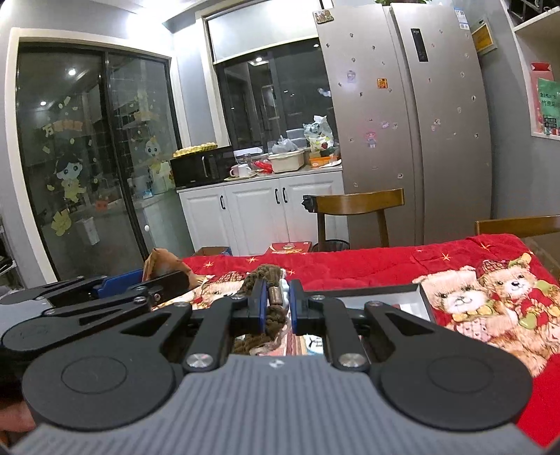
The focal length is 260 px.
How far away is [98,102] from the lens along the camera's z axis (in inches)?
55.19

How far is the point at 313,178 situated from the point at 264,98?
95.3 centimetres

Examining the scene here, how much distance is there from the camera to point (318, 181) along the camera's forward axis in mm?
1772

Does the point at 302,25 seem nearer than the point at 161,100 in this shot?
Yes

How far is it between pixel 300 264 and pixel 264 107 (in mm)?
1933

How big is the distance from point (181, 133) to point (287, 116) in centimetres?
102.0

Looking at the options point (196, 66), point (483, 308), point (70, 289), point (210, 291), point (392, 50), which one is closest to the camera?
point (70, 289)

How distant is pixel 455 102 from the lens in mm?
1046

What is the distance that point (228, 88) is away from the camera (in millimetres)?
2187

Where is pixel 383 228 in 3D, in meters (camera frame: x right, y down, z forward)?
(0.496, 0.025, 1.142)

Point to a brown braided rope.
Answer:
(271, 317)

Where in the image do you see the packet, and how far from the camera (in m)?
(163,264), 0.190 m

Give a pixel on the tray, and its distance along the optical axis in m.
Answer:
[403,292], 0.384 m

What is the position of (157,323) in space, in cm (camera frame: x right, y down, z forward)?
(-4.1, 3.4, 7.8)

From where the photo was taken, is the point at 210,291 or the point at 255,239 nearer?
the point at 210,291

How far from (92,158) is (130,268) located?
854mm

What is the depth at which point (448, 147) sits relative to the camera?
3.750ft

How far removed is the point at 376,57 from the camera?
1.093m

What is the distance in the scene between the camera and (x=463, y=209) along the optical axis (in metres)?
1.216

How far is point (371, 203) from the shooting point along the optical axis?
106.1cm
